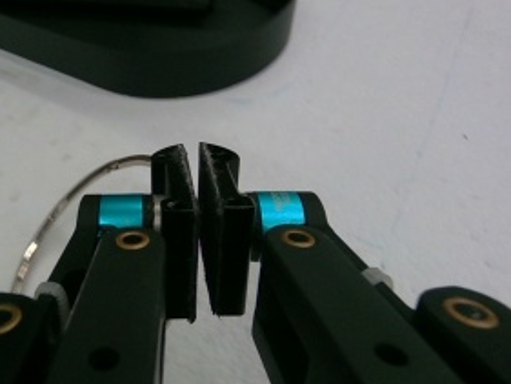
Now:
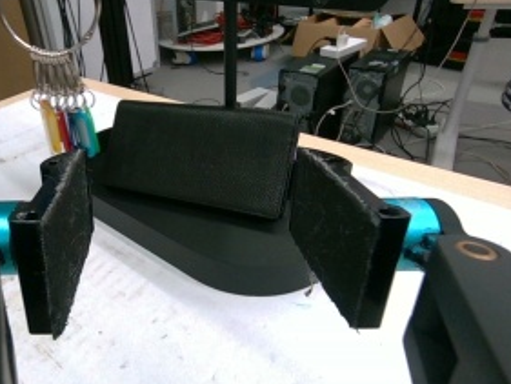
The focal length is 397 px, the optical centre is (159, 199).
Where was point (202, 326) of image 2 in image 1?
[116, 140]
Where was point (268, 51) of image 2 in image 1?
out of view
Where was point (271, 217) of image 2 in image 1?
[200, 7]
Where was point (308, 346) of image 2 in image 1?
[249, 144]
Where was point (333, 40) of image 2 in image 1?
out of view
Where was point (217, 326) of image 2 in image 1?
[135, 138]
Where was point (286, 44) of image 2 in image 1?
out of view
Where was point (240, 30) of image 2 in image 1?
out of view
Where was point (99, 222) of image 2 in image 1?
out of view
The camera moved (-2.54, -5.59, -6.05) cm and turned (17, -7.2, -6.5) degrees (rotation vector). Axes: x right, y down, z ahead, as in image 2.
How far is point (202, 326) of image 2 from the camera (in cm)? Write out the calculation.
In image 1: (116, 140)
Lens distortion: small
Corrected for the turn = (116, 140) rotated by (-17, 7.2, 6.5) degrees = (167, 257)
Disparity in y = 257 − 326 = -69 px
Pixels from centre = 257 − 199 = 58 px
Depth = (focal length × move down − pixels from centre × move ahead) ÷ disparity = (397 × (-5.59) − 58 × (-6.05)) ÷ (-69) = (-2219.23 − (-350.9)) ÷ (-69) = -1868.33 ÷ (-69) = 27.1 cm
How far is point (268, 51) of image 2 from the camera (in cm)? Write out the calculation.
In image 1: out of view, so can't triangulate
Depth ≈ 288.1 cm
